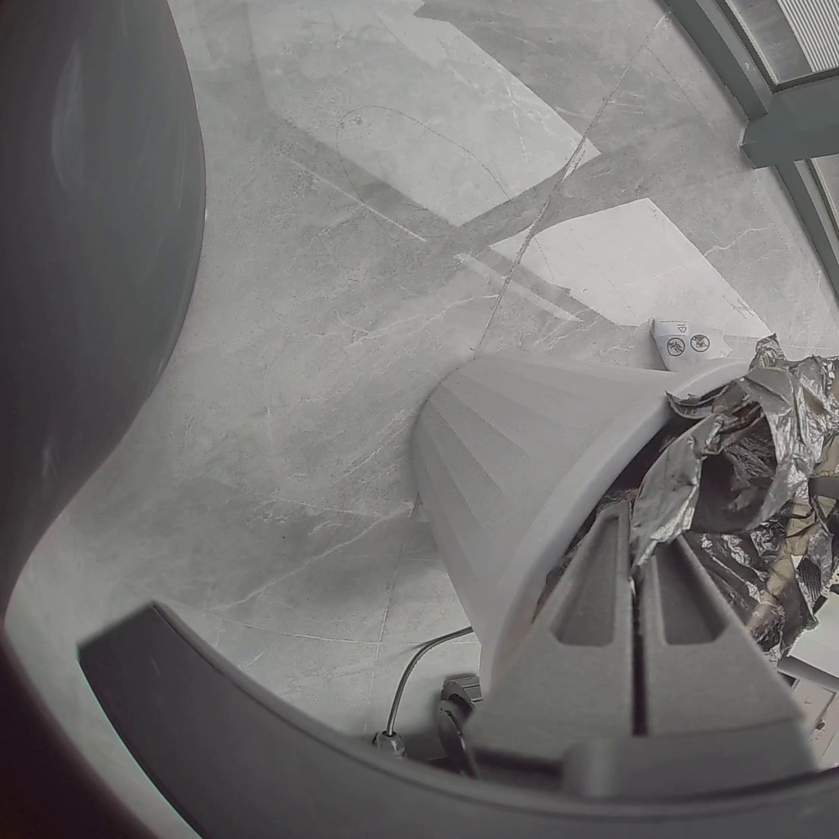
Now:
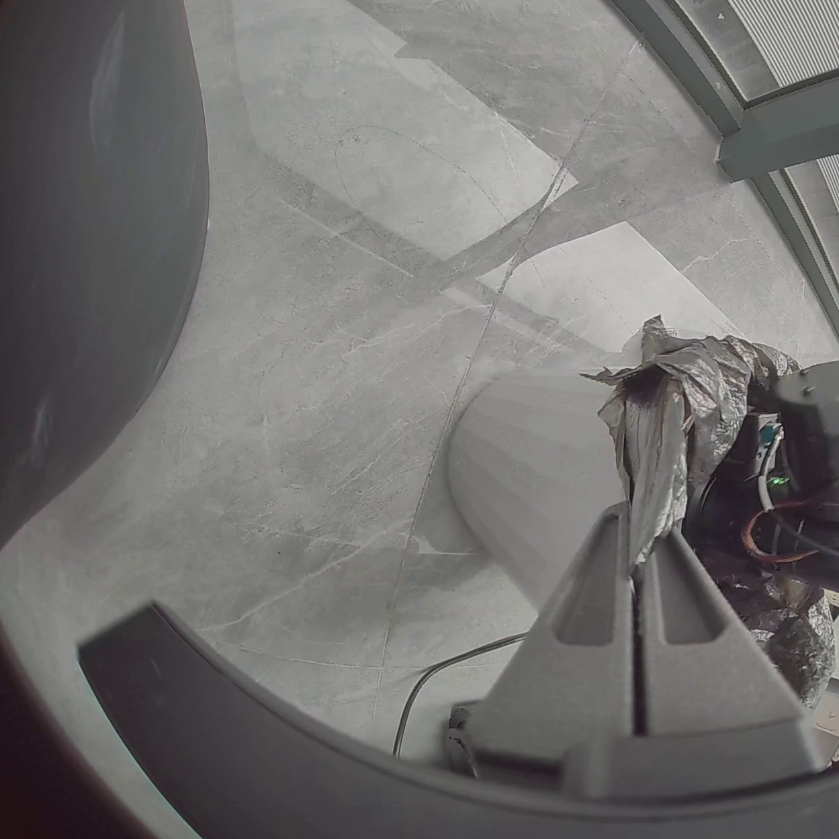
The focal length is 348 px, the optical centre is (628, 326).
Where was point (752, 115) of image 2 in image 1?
[780, 99]
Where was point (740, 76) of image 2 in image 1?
[771, 55]
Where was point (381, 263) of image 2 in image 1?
[384, 253]
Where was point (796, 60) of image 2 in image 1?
[830, 44]
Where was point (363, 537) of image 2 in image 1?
[366, 522]
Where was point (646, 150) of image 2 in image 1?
[667, 132]
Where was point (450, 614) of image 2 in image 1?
[448, 594]
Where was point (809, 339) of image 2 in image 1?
[821, 331]
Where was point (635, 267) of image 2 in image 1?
[648, 255]
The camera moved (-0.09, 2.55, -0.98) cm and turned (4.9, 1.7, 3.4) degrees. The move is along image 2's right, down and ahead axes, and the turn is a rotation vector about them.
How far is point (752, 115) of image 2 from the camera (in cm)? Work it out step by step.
Match in image 1: (780, 99)
Lens distortion: too large to triangulate
Depth by eye ≈ 61.6 cm
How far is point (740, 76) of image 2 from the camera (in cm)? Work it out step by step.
Match in image 1: (771, 55)
Lens distortion: too large to triangulate
Depth by eye ≈ 59.4 cm
